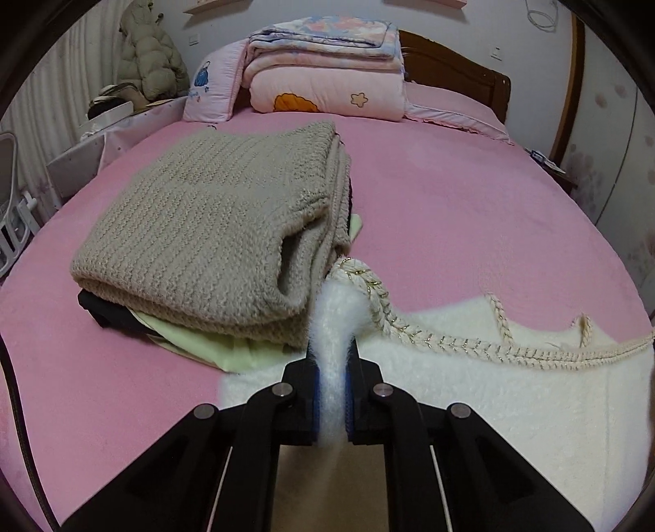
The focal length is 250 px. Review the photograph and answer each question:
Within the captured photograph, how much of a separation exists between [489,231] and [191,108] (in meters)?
1.168

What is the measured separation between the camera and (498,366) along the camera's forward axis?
0.553 feet

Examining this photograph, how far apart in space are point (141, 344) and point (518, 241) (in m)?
0.541

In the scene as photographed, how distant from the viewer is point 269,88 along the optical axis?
0.766 meters

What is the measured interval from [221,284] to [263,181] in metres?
0.116

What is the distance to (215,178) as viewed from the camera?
22.6 centimetres

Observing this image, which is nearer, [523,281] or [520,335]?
[520,335]

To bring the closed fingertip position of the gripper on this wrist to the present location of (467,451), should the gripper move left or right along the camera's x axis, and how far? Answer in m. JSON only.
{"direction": "right", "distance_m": 0.038}

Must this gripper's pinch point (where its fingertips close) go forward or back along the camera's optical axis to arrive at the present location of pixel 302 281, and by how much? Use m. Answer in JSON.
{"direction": "forward", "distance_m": 0.027}

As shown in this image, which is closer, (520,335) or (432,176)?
(520,335)

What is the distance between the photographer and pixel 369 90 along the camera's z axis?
74.0 cm

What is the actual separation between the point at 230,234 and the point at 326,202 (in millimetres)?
78

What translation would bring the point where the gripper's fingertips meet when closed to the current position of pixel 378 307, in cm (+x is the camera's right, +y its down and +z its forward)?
(3.8, -1.2, 4.7)

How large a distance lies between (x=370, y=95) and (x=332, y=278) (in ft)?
2.960

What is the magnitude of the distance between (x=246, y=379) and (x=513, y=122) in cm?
195.5

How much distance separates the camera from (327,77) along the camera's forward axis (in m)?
0.724

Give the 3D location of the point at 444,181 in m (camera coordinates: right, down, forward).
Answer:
(0.249, -0.200, 0.462)

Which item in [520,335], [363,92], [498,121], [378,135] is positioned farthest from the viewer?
[498,121]

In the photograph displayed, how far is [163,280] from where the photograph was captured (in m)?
0.149

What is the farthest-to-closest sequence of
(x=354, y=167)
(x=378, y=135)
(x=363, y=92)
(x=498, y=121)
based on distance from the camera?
(x=498, y=121) > (x=363, y=92) > (x=378, y=135) > (x=354, y=167)

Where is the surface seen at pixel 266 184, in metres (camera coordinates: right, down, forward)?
(-0.054, -0.083, 0.214)

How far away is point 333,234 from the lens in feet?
0.690

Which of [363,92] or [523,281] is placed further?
[363,92]

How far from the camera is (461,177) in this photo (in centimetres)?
49.2

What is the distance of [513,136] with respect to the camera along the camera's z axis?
45.78 inches

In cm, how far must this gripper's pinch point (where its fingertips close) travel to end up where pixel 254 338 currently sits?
5.8

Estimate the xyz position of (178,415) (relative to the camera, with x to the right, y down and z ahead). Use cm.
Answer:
(-11.5, 10.9, 15.0)
